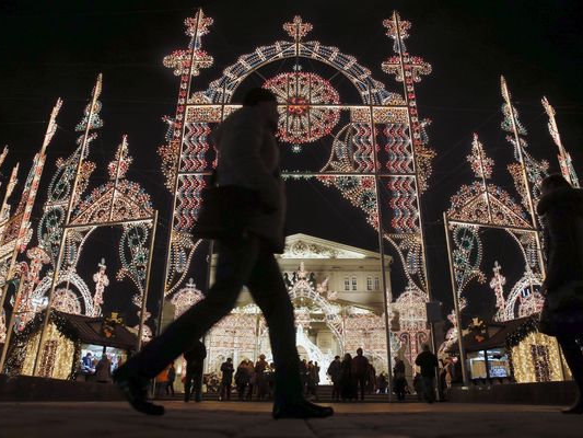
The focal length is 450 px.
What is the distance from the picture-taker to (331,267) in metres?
35.6

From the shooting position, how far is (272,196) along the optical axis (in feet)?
7.38

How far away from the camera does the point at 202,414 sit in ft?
7.74

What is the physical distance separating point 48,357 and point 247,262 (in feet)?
51.5

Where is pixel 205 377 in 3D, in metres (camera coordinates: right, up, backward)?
(-3.19, -5.83, -16.80)

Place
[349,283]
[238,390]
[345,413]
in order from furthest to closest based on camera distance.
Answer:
[349,283] → [238,390] → [345,413]

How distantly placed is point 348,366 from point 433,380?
245 cm

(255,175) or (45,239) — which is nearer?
(255,175)

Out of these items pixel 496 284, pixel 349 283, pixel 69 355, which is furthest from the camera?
pixel 349 283

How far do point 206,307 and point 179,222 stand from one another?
8777 mm

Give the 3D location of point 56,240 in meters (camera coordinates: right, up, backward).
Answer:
(-6.34, -0.57, -12.34)

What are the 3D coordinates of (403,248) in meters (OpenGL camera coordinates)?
(2.56, -0.66, -10.34)

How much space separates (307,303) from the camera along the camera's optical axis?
21349 millimetres

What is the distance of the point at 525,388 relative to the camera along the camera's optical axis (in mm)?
6370

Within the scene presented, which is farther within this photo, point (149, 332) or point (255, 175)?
point (149, 332)

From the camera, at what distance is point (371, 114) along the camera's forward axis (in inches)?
446

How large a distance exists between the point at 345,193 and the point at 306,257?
23566mm

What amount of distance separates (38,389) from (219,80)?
8.49 m

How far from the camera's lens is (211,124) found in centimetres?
1195

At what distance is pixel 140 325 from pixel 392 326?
8970mm

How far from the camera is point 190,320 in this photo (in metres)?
2.08

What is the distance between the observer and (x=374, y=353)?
1757cm
